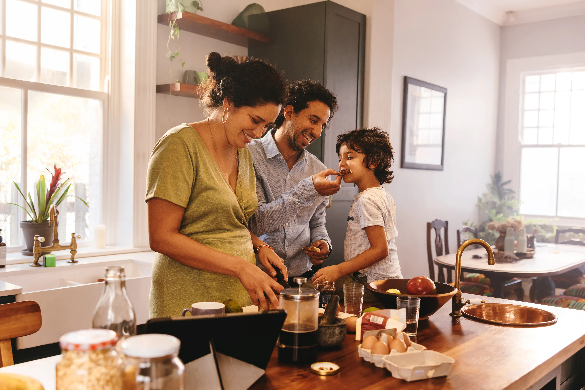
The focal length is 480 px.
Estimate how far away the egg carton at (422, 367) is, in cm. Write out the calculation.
Endpoints: (386, 368), (454, 360)
True size: about 16.0 cm
Size in pixels = sqrt((454 - 386)^2 + (368 - 360)^2) = 68 px
Distance from the camera = focal length * true size / size in pixels = 480 * 16.0 / 68 = 112.9 cm
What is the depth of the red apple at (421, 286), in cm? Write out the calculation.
Endpoints: (406, 286), (435, 286)
True size: about 9.8 cm
Size in pixels = 435 - 406 = 29 px
Distance from the camera = focal length * true size / size in pixels = 480 * 9.8 / 29 = 162.2 cm
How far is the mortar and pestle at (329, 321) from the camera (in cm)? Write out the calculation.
Endpoints: (333, 294), (331, 347)
True size: about 14.1 cm
Size in pixels = sqrt((333 - 331)^2 + (347 - 294)^2) = 53 px
Distance from the camera = focal length * true size / size in pixels = 480 * 14.1 / 53 = 127.7 cm
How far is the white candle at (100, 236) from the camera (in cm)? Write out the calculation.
Endpoints: (100, 224), (100, 248)
True size: about 15.7 cm
Size in pixels = 248 - 224 = 24 px
Distance from the camera = focal length * true size / size in pixels = 480 * 15.7 / 24 = 314.0 cm
